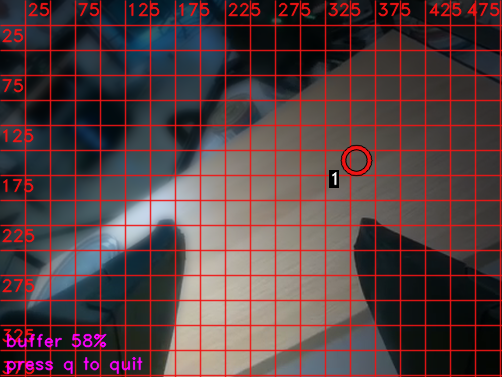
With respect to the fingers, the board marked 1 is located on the right.
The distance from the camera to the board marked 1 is 22 cm.
